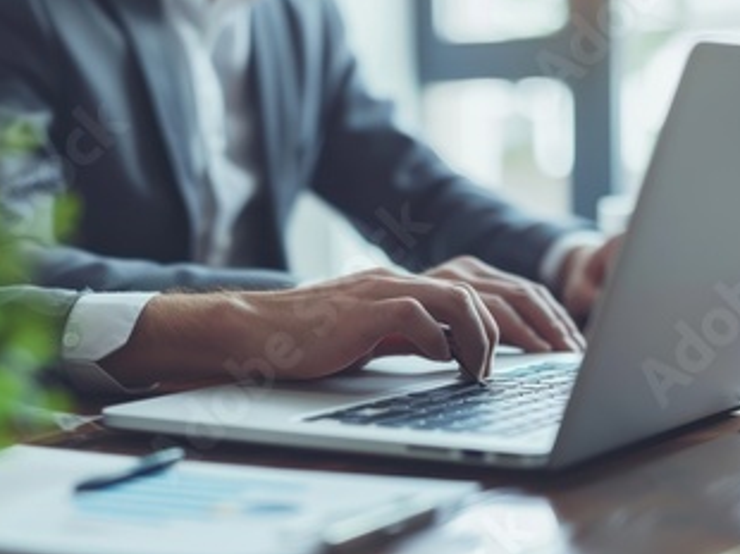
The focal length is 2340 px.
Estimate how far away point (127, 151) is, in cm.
190.3
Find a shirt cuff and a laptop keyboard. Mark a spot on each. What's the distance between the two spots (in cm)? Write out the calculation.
Shirt cuff: pixel (101, 340), depth ≈ 135.6 cm
Laptop keyboard: pixel (476, 404), depth ≈ 123.4 cm
Offset across the image ≈ 21.1 cm
Depth offset = 135.6 - 123.4 = 12.2 cm
Distance = √(offset across the image² + depth offset²) = √(21.1² + 12.2²) = 24.4 cm
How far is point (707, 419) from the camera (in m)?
1.265
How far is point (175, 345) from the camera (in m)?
1.350
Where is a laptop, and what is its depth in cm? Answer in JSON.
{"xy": [650, 309], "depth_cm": 113.3}
